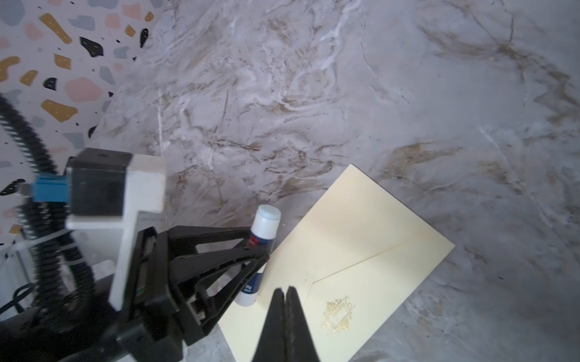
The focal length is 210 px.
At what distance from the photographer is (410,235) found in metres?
0.190

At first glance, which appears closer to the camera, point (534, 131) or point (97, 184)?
point (97, 184)

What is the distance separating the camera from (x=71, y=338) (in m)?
0.132

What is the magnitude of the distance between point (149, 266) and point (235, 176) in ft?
0.483

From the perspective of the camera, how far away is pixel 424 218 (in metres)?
0.190

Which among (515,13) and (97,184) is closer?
(97,184)

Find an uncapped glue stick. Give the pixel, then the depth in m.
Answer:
[264,227], 0.189 m

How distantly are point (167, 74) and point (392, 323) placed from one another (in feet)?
1.670

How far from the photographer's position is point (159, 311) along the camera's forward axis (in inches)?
5.18

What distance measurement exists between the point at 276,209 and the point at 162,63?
427 millimetres

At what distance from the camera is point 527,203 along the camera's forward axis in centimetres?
16.8

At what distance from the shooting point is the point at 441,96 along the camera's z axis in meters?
0.212

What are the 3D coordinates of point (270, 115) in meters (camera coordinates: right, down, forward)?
(-0.027, -0.084, 0.286)

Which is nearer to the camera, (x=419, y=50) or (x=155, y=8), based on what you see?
(x=419, y=50)

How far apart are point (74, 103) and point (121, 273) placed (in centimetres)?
56.3

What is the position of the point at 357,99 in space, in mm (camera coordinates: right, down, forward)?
(79, -89, 245)

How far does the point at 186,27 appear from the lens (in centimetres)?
43.4

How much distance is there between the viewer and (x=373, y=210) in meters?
0.206
